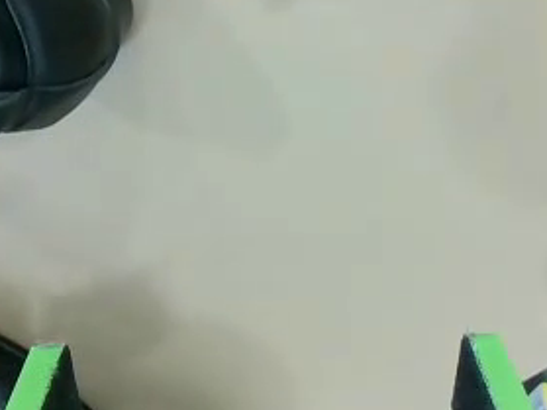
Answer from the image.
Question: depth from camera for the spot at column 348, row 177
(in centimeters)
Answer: 33.0

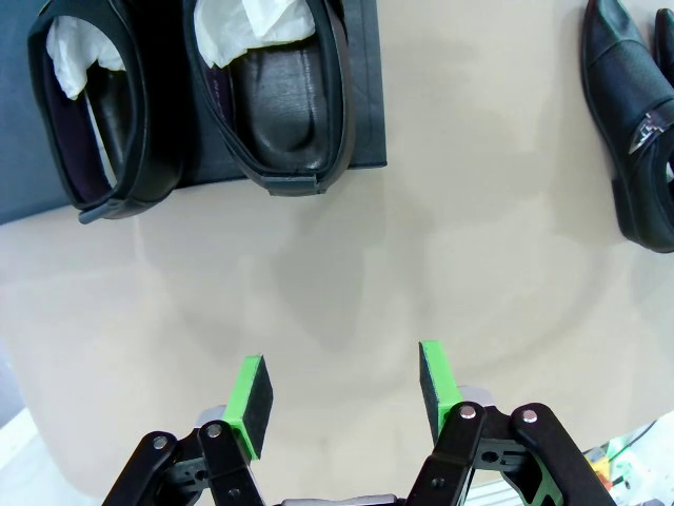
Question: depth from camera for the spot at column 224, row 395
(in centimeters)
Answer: 35.5

